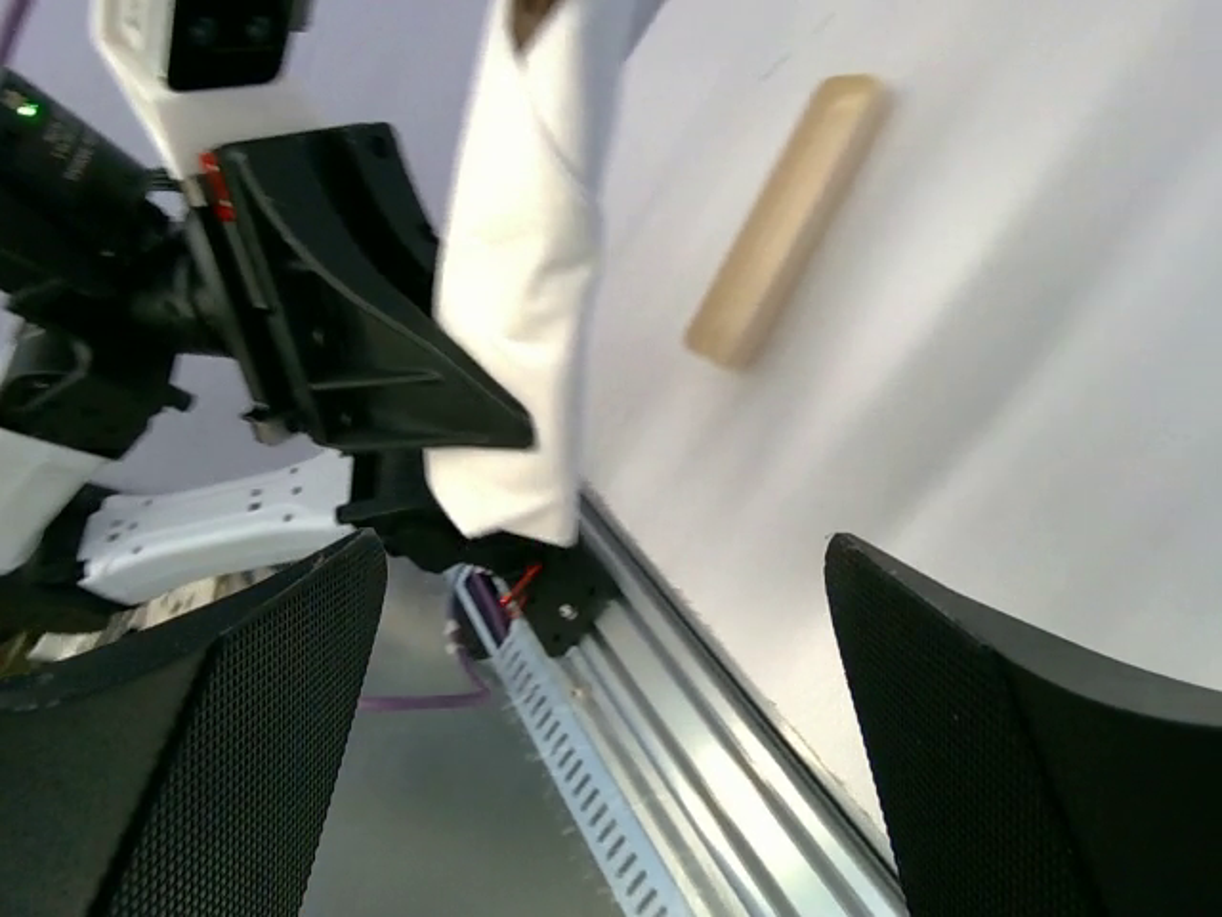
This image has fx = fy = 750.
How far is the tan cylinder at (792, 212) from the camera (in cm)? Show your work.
Real size: about 19.8 cm
Edges: (714, 361), (865, 75)
Size in pixels = sqrt((865 - 714)^2 + (361 - 75)^2) = 323 px
Distance from the camera = focal length * real size / size in pixels = 750 * 19.8 / 323 = 46.0 cm
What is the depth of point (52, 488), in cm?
36.8
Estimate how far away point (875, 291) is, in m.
0.425
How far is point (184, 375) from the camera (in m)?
0.682
